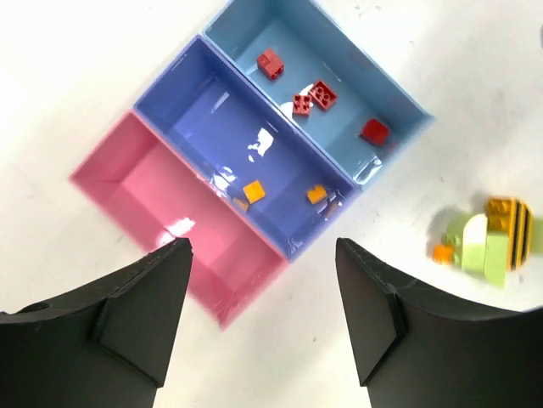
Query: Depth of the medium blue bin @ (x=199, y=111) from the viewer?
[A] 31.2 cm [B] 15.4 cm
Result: [A] 31.2 cm
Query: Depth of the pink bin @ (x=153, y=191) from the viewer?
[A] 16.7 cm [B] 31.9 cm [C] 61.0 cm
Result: [B] 31.9 cm
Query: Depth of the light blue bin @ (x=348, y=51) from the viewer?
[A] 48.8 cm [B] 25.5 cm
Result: [B] 25.5 cm
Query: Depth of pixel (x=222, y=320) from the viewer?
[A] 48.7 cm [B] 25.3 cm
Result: [B] 25.3 cm
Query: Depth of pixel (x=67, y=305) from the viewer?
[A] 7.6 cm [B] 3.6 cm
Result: [A] 7.6 cm
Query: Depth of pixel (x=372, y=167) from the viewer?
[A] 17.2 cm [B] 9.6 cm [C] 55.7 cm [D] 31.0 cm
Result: [D] 31.0 cm
